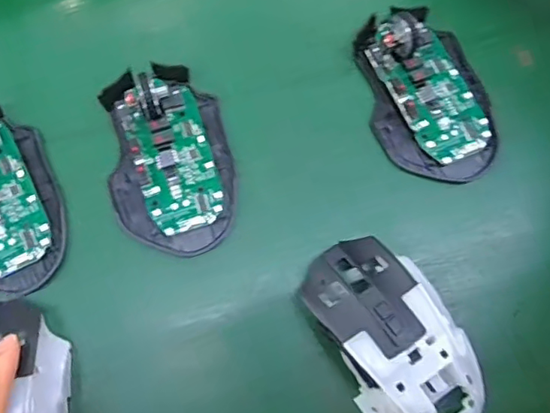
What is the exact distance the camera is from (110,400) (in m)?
0.299

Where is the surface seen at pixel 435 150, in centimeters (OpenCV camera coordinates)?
(9.7, -3.4, 33.4)

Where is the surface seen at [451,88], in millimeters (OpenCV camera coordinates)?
(110, -74, 344)

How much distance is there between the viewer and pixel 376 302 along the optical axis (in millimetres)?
285

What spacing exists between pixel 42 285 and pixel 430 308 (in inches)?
8.38

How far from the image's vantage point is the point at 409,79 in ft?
1.121

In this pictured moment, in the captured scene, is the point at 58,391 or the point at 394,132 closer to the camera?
the point at 58,391

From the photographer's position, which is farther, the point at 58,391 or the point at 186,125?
the point at 186,125

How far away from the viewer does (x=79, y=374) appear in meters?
0.299

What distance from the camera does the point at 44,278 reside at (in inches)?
11.99

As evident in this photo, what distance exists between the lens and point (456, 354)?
0.287 metres

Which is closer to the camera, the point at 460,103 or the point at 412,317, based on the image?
the point at 412,317

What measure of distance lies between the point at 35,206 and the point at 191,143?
0.323ft

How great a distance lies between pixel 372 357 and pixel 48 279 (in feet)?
0.599

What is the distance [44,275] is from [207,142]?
0.397ft

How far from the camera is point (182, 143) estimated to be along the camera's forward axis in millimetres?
324

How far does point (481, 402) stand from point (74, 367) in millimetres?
221

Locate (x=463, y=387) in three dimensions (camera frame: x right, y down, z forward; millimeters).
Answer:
(99, 94, 296)

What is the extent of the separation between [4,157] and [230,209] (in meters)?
0.138

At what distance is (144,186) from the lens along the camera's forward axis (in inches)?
12.41

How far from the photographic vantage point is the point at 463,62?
35.4 centimetres
